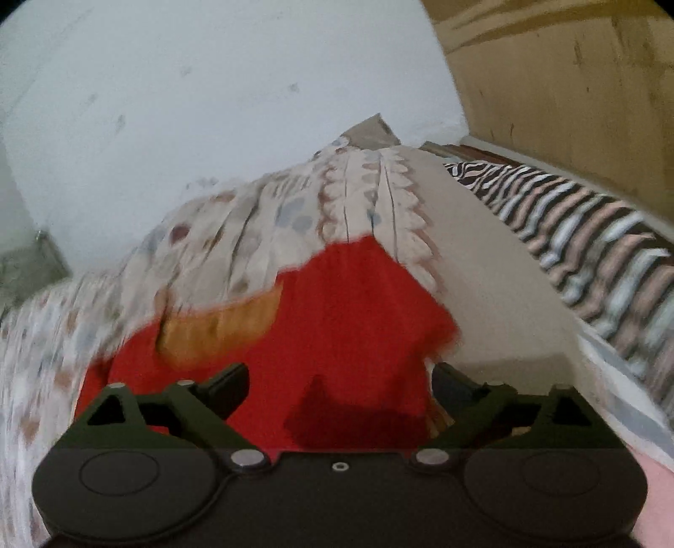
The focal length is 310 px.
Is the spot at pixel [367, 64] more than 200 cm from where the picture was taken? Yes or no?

no

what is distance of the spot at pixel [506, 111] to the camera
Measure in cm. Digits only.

74.4

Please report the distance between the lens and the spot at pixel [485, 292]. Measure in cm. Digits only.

25.0

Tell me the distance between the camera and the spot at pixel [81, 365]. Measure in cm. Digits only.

41.7

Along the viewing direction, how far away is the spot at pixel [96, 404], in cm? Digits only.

6.5

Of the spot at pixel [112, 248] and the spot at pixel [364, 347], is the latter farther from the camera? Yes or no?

no

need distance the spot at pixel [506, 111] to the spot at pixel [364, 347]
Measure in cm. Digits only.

92.3

